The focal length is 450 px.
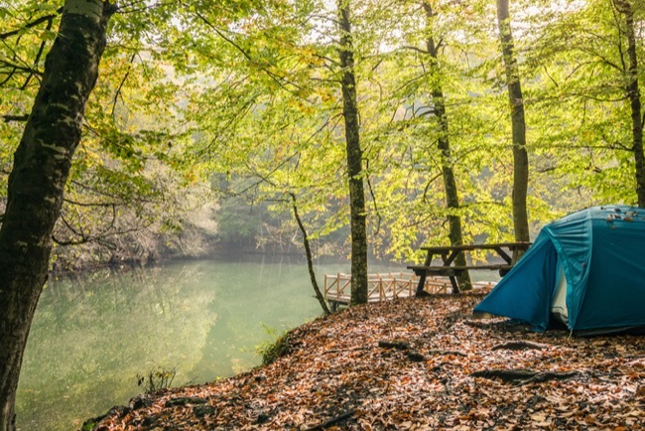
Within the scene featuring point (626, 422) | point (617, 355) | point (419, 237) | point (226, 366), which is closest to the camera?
point (626, 422)

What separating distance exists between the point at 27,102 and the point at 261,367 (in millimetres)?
7021

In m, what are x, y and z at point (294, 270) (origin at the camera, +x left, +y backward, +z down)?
(2.99, -46.42, 5.38)

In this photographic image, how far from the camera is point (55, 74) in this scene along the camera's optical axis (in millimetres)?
4765

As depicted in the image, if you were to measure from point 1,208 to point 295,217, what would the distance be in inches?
464

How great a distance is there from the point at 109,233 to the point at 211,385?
3102 millimetres

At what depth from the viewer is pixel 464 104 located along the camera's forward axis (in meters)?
12.3

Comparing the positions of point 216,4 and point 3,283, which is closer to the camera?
point 3,283

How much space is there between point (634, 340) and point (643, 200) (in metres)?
5.39

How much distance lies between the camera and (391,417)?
15.4ft

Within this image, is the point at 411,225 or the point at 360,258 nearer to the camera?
the point at 360,258

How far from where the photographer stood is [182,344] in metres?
17.3

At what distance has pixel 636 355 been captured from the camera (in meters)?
5.48

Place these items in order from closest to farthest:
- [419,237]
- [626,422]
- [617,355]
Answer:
[626,422] → [617,355] → [419,237]

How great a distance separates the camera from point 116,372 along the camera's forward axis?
13.9 metres

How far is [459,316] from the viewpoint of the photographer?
28.9 feet

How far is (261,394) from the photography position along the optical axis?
6270mm

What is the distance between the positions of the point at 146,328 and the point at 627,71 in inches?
749

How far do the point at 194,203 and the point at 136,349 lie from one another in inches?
221

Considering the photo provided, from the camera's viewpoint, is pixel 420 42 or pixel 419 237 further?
pixel 419 237

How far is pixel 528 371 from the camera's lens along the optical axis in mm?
5181

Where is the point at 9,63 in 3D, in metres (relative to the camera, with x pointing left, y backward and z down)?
(3.74, -5.15, -1.83)

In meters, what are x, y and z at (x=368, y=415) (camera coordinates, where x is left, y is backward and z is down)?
(-0.46, -4.84, 2.03)
